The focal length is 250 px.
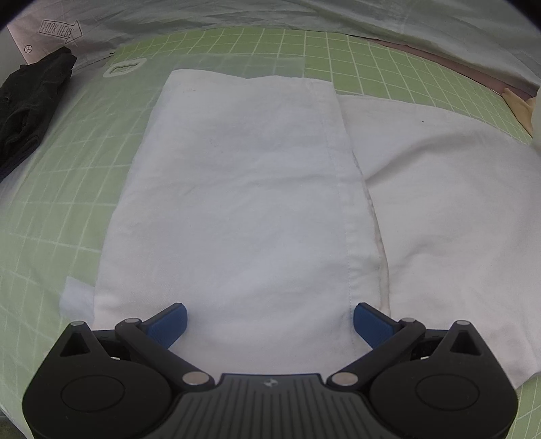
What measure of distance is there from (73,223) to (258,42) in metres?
0.372

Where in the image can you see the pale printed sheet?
(236, 14)

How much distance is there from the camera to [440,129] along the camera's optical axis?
0.205 m

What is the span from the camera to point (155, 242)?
0.487 feet

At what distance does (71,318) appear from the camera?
0.163 meters

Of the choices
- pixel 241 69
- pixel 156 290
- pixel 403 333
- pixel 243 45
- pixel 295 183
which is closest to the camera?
pixel 403 333

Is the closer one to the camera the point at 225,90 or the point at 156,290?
the point at 156,290

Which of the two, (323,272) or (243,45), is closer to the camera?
(323,272)

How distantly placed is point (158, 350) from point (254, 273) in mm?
87

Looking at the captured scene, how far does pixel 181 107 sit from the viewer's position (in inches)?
6.97

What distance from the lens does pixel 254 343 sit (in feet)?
0.463

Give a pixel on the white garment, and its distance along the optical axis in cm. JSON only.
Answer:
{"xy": [236, 202], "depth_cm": 16.5}

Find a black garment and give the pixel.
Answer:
(27, 107)

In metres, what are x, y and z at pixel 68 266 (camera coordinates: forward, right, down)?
(0.181, -0.188, 0.019)

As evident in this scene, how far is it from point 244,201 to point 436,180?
0.174 m

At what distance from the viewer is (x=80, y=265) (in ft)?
0.595

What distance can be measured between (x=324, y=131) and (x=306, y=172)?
0.047 metres

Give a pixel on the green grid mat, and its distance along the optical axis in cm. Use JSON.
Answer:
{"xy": [77, 168], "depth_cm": 22.4}

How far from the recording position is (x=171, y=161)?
0.530 ft

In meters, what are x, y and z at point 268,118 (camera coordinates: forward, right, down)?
(0.186, -0.001, -0.103)

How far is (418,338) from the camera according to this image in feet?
0.256
